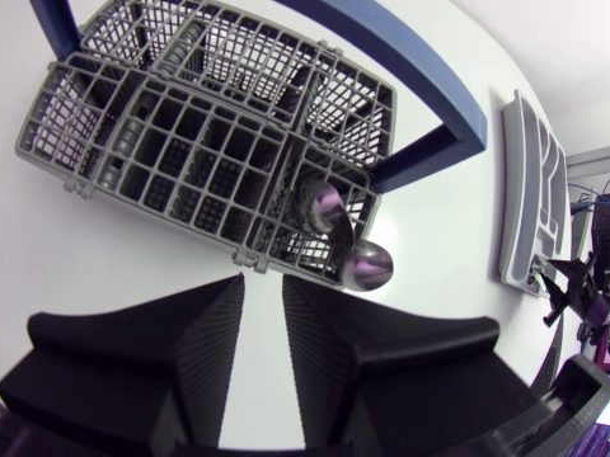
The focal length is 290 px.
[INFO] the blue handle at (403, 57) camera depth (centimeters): 6.7
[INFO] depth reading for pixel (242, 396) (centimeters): 25.6
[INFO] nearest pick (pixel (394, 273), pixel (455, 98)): pixel (455, 98)
